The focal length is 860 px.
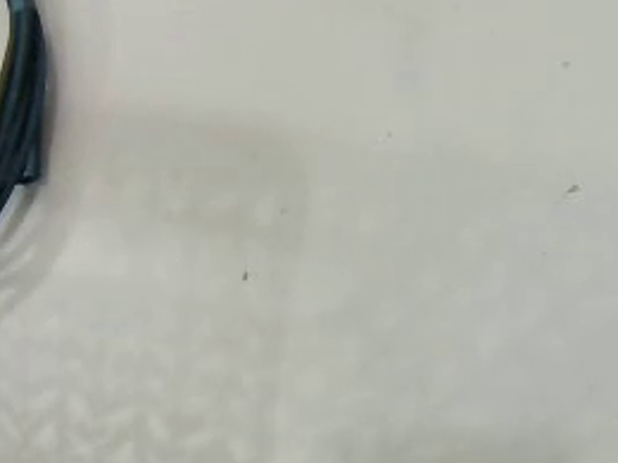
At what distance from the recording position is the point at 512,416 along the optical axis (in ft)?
0.896

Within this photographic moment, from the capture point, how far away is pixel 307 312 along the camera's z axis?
0.294m

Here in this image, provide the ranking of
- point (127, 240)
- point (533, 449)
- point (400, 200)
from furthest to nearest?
1. point (127, 240)
2. point (400, 200)
3. point (533, 449)

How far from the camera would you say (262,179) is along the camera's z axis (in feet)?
0.995

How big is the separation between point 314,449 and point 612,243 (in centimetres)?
12.3

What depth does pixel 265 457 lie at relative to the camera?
0.293 metres

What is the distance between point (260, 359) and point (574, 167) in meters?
0.126

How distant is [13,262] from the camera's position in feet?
1.073

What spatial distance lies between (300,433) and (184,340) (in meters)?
0.054

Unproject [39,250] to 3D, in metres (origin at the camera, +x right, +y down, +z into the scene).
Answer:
(-0.105, 0.005, 0.324)

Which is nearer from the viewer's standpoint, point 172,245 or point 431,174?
point 431,174

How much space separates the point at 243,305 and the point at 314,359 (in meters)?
0.032

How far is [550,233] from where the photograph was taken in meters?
0.276

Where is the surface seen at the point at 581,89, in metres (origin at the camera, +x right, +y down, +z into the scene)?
(0.090, -0.050, 0.279)

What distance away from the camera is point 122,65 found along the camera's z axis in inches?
12.72

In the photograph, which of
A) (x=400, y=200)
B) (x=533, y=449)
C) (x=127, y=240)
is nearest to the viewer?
(x=533, y=449)

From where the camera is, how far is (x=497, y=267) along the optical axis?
0.916 feet

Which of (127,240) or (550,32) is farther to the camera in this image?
(127,240)

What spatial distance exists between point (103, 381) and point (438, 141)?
14.9 cm

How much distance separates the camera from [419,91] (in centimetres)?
29.2

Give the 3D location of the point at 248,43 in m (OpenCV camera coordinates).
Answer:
(-0.023, -0.068, 0.311)

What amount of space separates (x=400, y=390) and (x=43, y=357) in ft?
0.454

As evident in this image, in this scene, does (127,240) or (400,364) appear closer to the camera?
(400,364)
